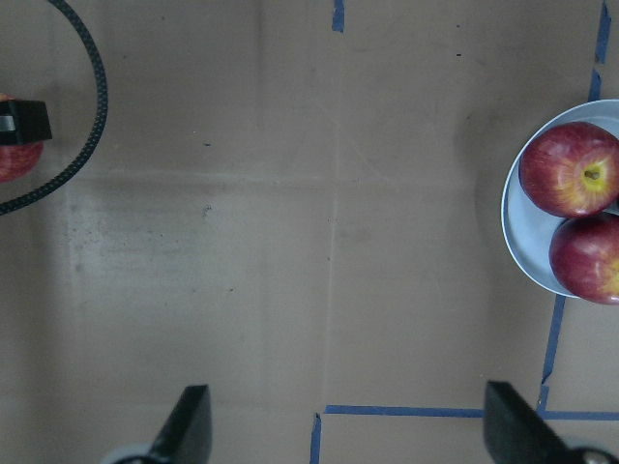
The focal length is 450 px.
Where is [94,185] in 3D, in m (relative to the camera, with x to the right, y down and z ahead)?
(-0.202, -0.045, 0.418)

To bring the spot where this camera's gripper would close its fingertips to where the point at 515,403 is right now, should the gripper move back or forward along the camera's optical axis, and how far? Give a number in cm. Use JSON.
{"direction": "back", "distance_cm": 3.3}

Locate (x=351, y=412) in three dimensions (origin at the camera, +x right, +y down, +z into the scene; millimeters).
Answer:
(43, 189, 475)

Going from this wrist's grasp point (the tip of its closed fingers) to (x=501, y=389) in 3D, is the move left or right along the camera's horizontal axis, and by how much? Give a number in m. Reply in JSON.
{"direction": "right", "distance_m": 0.045}

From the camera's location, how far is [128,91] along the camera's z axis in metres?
0.400

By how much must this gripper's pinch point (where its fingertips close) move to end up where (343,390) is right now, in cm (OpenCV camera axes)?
(2.2, 10.6, 30.8)

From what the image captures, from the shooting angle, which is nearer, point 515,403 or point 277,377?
point 515,403

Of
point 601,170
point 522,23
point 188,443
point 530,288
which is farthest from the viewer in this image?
point 530,288

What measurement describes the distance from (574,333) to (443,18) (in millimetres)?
336

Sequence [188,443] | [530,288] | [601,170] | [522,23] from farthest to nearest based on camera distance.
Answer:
[530,288], [522,23], [601,170], [188,443]

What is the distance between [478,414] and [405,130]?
308 mm

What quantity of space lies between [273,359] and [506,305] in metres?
0.242

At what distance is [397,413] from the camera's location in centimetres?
47.6

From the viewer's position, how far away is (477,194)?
426 millimetres

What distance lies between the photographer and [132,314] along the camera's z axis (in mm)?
447

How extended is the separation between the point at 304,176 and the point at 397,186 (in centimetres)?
8.8

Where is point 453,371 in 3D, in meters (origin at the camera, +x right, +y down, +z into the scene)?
(0.148, 0.144, 0.466)

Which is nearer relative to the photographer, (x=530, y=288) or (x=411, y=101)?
(x=411, y=101)

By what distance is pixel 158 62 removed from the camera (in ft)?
1.297

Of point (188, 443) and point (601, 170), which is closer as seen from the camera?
point (188, 443)

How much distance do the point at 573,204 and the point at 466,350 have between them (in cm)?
18.4

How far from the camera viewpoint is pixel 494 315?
0.453m

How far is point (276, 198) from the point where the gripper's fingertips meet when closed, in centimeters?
28.2

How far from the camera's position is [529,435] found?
11.4cm

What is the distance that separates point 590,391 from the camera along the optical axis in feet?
1.556

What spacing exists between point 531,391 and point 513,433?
408 millimetres

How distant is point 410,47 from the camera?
39.6cm
